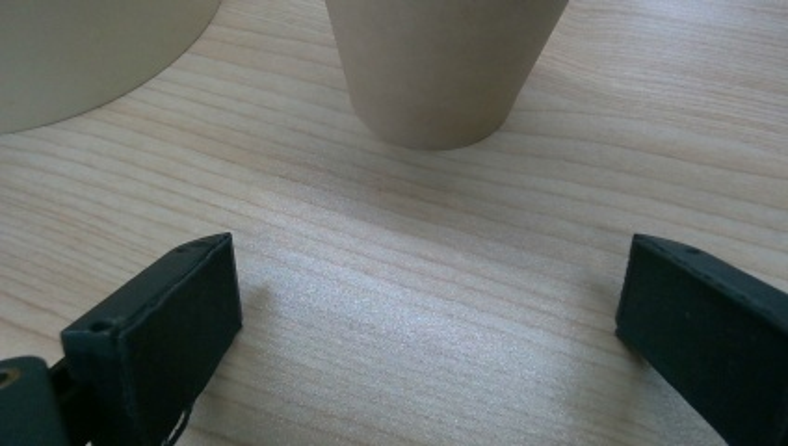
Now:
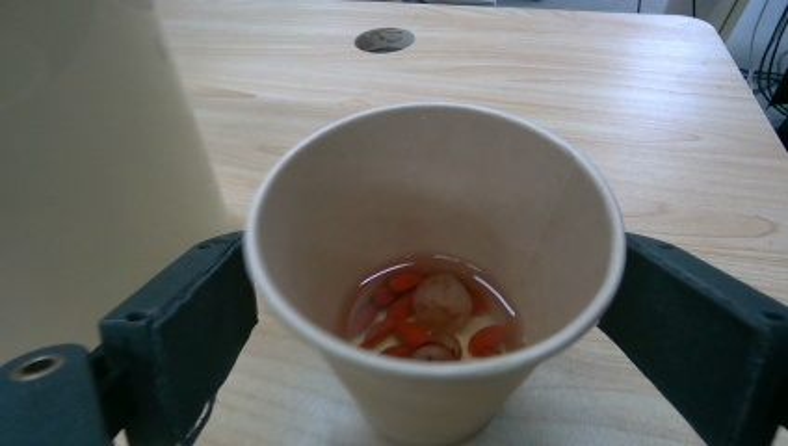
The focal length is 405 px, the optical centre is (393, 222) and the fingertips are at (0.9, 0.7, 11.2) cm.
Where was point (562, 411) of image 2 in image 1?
[569, 130]
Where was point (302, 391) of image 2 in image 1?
[296, 98]
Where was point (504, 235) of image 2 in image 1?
out of view
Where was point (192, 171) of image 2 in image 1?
out of view
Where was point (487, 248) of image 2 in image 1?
out of view
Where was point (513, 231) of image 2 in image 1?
out of view
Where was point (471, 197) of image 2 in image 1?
out of view
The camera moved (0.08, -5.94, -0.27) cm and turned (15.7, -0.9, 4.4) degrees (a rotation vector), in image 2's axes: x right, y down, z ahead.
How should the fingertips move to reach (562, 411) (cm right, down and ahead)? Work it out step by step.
Match in image 1: (569, 130)
Lens distortion: small
With the camera's turn undone = (569, 130) rotated by (-15.7, 0.9, -4.4) degrees = (568, 229)
Disparity in y = 229 - 411 = -182 px
Pixels from centre = 229 - 222 = 7 px
Depth = (focal length × move down - pixels from centre × move ahead) / disparity = (405 × (-5.94) - 7 × (-0.27)) / (-182) = (-2405.7 - (-1.89)) / (-182) = -2403.81 / (-182) = 13.2 cm
Right of the camera = (x - centre x) × depth / focal length = (562 - 393) × 13.2 / 405 = 5.5 cm
Down from the camera = (y - centre y) × depth / focal length = (411 - 222) × 13.2 / 405 = 6.2 cm
From the fingertips = (right, down, depth) - fingertips = (5.5, 6.2, 13.2) - (0.9, 0.7, 11.2) = (4.6, 5.5, 2.0) cm
Would closing now pinch that exact spot? no
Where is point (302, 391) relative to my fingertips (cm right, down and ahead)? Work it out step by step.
Match in image 1: (296, 98)
Lens distortion: small
With the camera's turn undone = (296, 98) rotated by (-15.7, 0.9, -4.4) degrees = (302, 220)
Disparity in y = 220 - 391 = -171 px
Pixels from centre = 220 - 222 = -2 px
Depth = (focal length × move down - pixels from centre × move ahead) / disparity = (405 × (-5.94) - (-2) × (-0.27)) / (-171) = (-2405.7 - 0.54) / (-171) = -2406.24 / (-171) = 14.1 cm
Right of the camera = (x - centre x) × depth / focal length = (302 - 393) × 14.1 / 405 = -3.2 cm
Down from the camera = (y - centre y) × depth / focal length = (391 - 222) × 14.1 / 405 = 5.9 cm
From the fingertips = (right, down, depth) - fingertips = (-3.2, 5.9, 14.1) - (0.9, 0.7, 11.2) = (-4.1, 5.2, 2.9) cm
Would closing now pinch that exact spot? no
